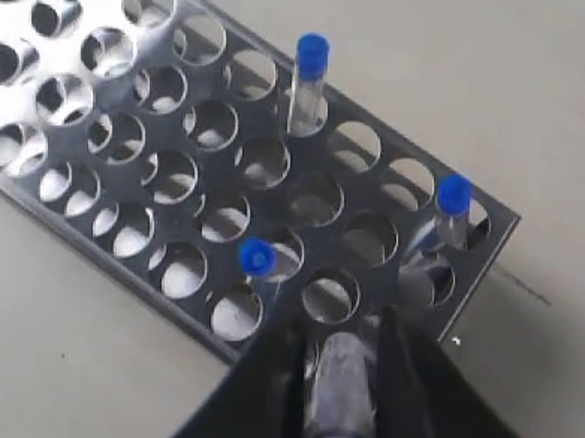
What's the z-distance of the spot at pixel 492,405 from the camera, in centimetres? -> roughly 35.1cm
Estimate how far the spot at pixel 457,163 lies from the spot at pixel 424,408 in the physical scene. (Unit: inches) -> roughly 12.1in
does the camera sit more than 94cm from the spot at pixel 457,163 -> no
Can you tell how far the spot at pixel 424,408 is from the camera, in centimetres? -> roughly 8.7cm
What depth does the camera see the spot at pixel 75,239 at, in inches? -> roughly 11.1in
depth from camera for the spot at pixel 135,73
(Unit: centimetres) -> roughly 30.0cm
